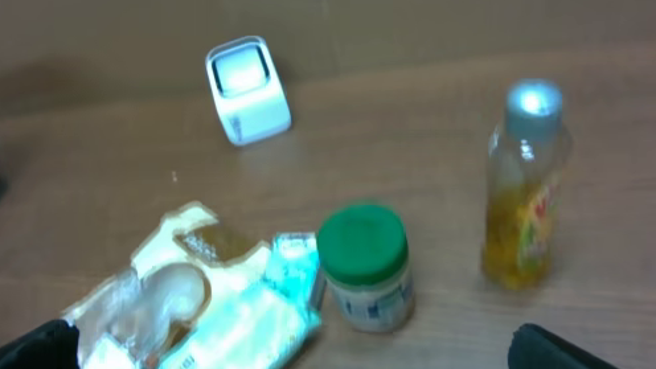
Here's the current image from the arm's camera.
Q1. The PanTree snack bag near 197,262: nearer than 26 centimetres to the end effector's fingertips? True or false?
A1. False

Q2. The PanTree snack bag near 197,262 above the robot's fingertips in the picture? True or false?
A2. True

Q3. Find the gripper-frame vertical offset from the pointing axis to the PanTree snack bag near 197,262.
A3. Down: 16.4 centimetres

